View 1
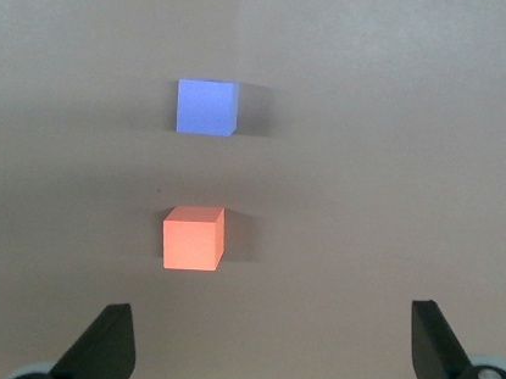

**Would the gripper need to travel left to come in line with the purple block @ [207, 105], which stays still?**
yep

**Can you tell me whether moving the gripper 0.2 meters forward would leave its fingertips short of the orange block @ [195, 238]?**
yep

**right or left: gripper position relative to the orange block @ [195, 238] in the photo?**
right

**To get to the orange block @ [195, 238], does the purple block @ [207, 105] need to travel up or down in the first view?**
down

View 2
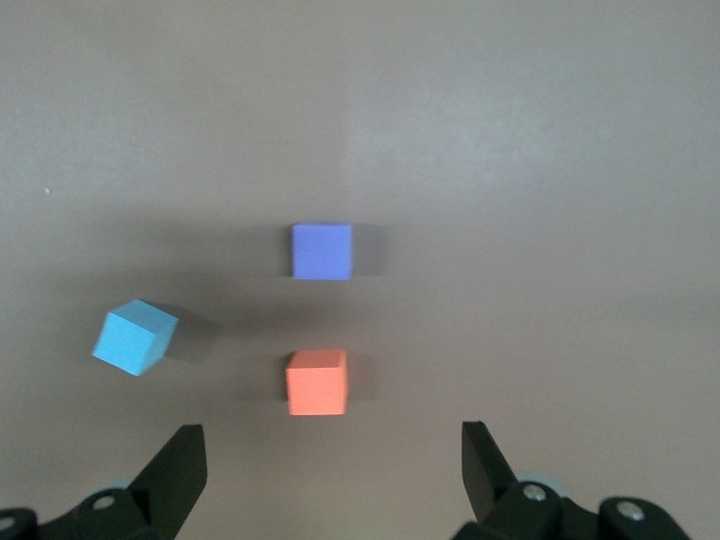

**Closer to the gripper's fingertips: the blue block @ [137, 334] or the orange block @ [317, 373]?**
the orange block

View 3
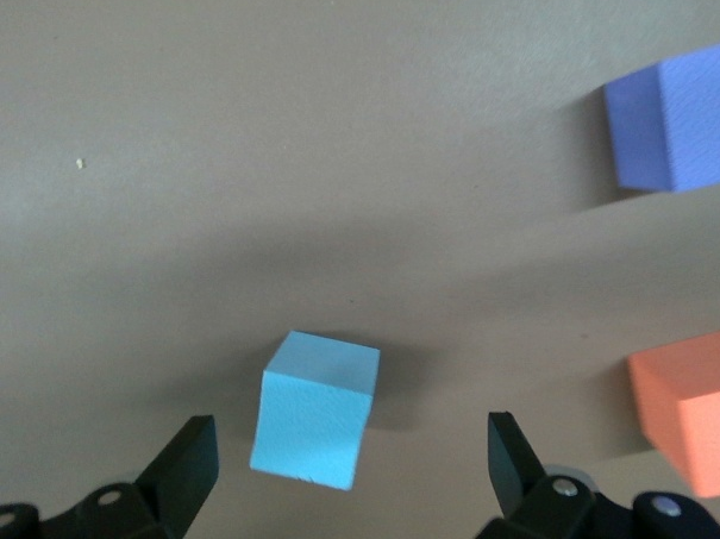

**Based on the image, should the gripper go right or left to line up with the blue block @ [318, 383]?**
left

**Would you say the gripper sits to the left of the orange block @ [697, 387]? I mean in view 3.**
yep

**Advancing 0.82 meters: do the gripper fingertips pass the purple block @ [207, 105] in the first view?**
yep

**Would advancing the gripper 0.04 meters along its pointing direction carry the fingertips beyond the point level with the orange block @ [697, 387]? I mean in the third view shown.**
nope

